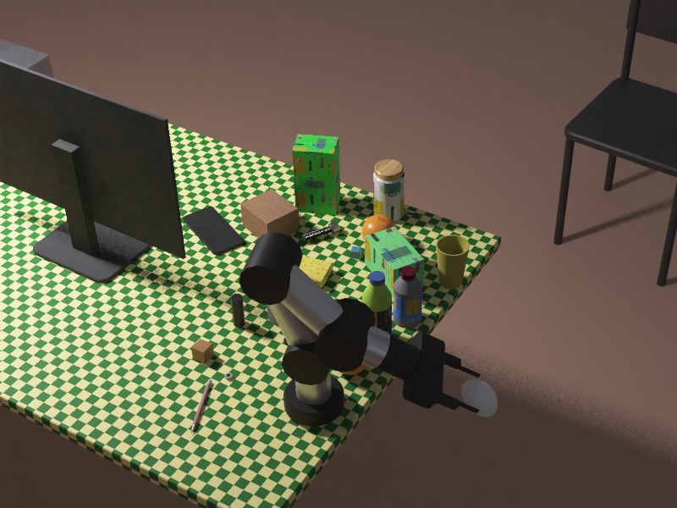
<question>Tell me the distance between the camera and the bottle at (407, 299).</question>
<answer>approx. 2.31 m</answer>
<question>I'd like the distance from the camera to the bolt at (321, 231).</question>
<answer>approx. 2.58 m</answer>
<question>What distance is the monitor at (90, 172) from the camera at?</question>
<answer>approx. 2.42 m</answer>
